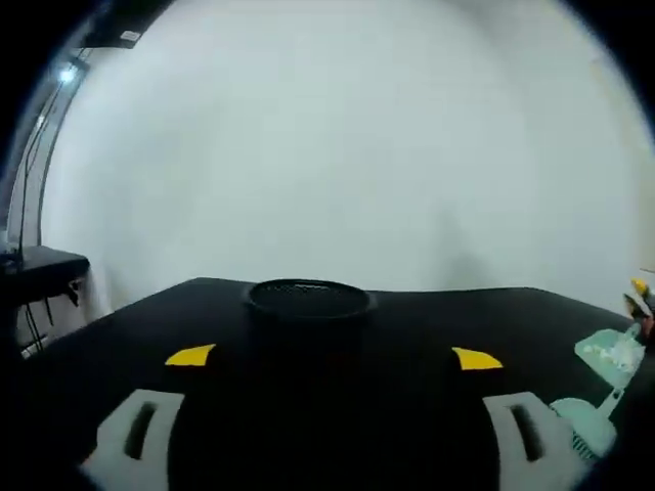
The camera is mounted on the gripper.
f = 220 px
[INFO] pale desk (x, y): Not in view.
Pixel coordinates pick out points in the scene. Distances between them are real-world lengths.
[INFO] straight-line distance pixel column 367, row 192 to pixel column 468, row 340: 402 millimetres.
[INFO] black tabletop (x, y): column 408, row 327
